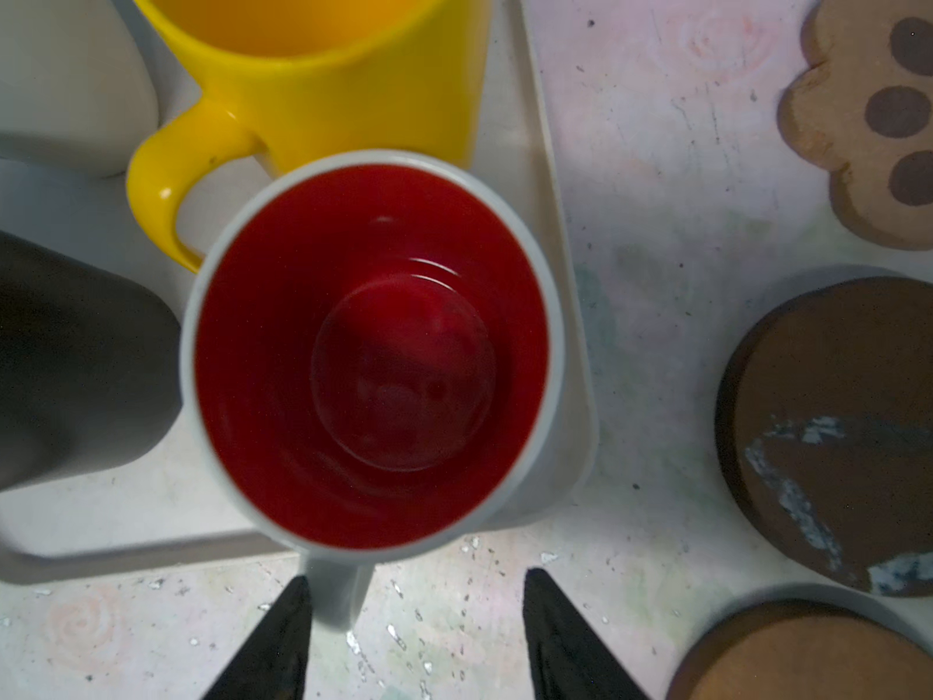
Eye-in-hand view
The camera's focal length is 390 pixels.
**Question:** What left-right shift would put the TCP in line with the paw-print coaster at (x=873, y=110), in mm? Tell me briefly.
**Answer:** My estimate is 184 mm right.

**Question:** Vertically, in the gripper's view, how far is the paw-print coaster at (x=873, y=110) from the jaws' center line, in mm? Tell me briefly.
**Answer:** That's 102 mm up, gripper frame.

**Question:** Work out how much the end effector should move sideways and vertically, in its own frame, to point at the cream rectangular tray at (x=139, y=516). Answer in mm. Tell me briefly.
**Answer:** Shift 123 mm left and 49 mm down.

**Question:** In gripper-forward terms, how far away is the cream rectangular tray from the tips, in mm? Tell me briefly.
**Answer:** 65 mm more.

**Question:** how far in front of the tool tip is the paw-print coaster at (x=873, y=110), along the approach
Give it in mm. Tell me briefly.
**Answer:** 121 mm.

